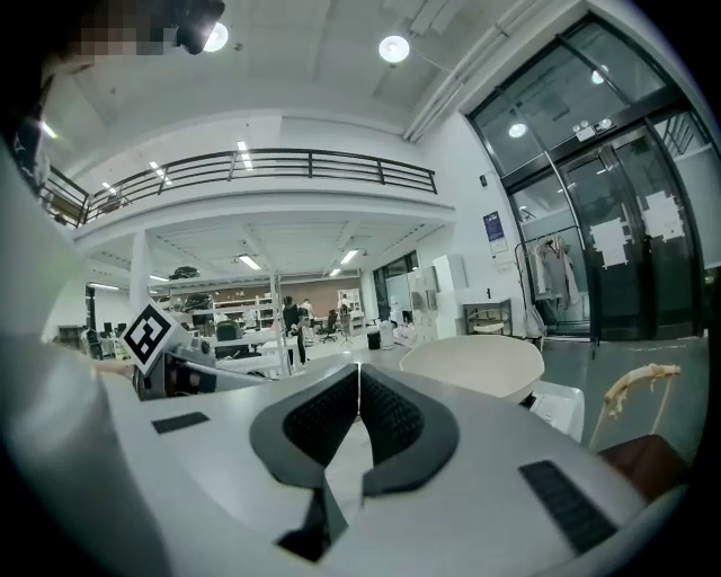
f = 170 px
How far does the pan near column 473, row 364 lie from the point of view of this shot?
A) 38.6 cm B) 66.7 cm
A
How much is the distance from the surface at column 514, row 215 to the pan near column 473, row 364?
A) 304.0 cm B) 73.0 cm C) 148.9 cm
A
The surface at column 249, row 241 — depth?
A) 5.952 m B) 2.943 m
B
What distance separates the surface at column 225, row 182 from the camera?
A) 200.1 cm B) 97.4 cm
A
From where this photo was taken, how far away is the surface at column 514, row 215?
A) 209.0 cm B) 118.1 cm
A
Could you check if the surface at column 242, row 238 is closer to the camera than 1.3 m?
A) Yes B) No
B
